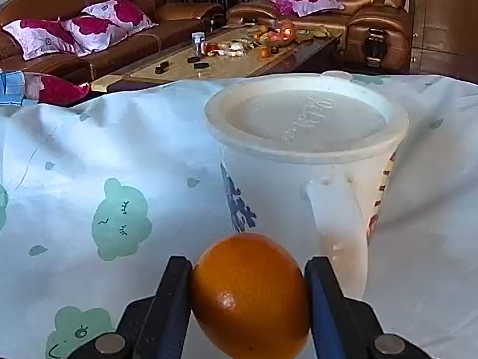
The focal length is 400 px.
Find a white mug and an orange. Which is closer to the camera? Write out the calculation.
White mug: pixel (307, 147), depth ~ 15.6 cm
Orange: pixel (249, 302), depth ~ 10.0 cm
Comparison: 10.0 < 15.6
Closer to the camera: orange
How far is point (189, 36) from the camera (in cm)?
300.9
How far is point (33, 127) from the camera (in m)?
0.30
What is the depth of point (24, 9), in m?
2.30
